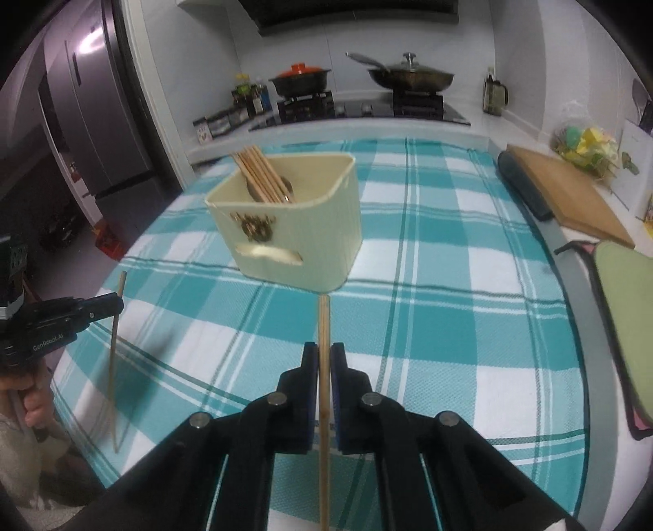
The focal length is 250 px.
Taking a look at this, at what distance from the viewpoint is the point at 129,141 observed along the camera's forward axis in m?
0.68

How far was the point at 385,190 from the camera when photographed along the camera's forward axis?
0.43m

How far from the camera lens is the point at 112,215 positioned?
112.6 cm

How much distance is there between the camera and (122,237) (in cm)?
127.9

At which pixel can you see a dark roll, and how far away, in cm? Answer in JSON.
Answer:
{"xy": [525, 184], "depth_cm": 32.2}

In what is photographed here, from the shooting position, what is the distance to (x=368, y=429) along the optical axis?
7.0cm

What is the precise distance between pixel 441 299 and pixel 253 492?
27.4cm

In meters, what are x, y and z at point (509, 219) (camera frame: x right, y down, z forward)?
(0.329, -0.111, 0.340)

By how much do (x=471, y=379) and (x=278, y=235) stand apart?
24.1 cm

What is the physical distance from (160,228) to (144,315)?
27.9 cm

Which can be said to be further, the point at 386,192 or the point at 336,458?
the point at 386,192

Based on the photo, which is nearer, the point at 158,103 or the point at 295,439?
the point at 295,439

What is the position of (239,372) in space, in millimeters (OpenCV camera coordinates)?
(-89, 96, 248)

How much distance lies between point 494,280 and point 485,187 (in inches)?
10.39

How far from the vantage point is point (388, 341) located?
246 millimetres

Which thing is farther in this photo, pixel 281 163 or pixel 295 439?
pixel 281 163

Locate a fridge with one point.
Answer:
(94, 106)

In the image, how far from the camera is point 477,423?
6.69 inches

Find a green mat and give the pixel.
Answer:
(625, 294)

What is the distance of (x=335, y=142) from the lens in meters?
0.64

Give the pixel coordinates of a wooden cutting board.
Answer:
[571,196]
